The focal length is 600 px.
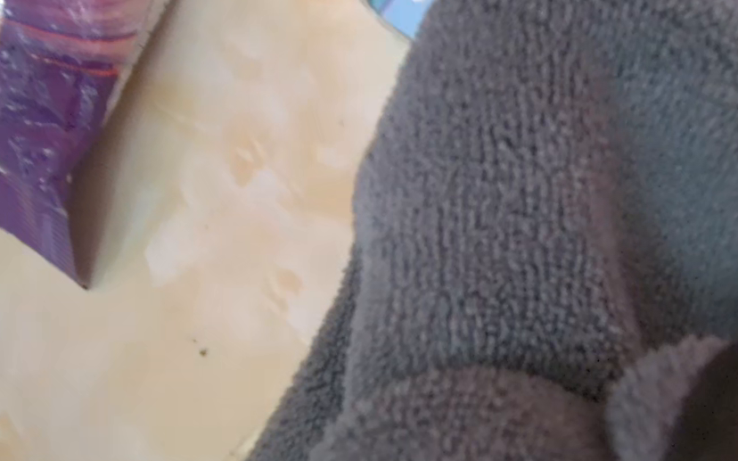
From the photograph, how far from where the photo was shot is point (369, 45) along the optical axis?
133 millimetres

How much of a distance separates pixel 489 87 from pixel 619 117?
1.9cm

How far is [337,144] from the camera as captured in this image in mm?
131

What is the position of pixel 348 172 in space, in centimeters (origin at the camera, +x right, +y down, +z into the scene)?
(-0.3, -1.0, 12.9)

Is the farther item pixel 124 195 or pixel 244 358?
pixel 124 195

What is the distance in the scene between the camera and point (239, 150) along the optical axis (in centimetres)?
14.1

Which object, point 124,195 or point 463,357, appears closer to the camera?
point 463,357

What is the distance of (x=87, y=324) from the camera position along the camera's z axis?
0.148 meters

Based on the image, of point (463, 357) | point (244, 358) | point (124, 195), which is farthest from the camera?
point (124, 195)

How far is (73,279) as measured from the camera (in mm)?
151

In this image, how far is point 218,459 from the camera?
4.99 inches

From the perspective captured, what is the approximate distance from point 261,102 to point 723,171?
97mm

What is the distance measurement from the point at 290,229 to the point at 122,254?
4.3 cm

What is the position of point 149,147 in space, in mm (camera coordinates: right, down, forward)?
(-48, -16, 152)

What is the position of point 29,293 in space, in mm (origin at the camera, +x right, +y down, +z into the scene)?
(-78, 15, 158)

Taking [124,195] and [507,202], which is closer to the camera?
[507,202]

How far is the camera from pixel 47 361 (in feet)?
0.497

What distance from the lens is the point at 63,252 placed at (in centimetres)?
15.0

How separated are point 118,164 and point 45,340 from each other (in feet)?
0.137

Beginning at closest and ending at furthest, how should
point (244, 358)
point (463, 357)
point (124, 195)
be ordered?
point (463, 357) → point (244, 358) → point (124, 195)

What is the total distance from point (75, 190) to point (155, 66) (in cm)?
3.3

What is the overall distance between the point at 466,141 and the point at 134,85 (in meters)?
0.104

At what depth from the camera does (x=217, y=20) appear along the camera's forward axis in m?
0.152
